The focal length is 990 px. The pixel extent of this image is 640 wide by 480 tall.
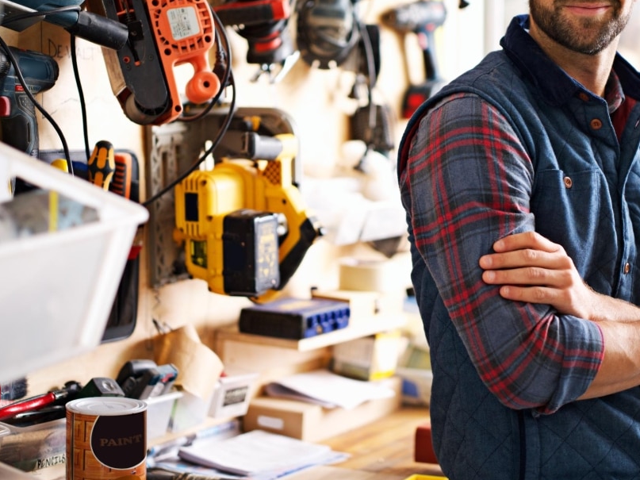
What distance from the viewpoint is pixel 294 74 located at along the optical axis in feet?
7.10

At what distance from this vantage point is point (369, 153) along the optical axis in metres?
2.27

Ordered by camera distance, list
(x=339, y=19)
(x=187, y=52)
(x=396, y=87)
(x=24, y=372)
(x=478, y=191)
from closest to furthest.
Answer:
(x=24, y=372), (x=478, y=191), (x=187, y=52), (x=339, y=19), (x=396, y=87)

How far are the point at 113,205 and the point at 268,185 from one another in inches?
38.8

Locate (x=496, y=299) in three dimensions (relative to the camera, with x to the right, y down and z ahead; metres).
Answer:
(0.23, 0.08, 1.31)

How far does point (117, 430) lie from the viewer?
1.43 m

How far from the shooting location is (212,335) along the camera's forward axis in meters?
2.04

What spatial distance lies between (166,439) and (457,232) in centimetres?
79

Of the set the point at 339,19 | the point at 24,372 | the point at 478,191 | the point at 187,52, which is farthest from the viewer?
the point at 339,19

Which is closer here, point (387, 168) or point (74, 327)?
point (74, 327)

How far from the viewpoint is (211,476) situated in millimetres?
1683

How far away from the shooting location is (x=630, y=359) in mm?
1346

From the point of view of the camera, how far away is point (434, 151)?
1.39m

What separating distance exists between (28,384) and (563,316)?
0.86 meters

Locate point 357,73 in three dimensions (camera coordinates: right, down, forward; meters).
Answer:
(0.09, -0.39, 2.29)

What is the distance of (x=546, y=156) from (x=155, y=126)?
743 millimetres

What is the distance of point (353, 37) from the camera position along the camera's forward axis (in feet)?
7.03

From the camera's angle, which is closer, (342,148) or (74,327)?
(74,327)

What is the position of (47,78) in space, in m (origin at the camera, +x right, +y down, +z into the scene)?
(-0.41, -0.24, 1.51)

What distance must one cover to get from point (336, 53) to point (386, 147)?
0.32 meters

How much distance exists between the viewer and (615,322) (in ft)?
4.50

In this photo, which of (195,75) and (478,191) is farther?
(195,75)

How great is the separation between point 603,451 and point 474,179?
0.43 m
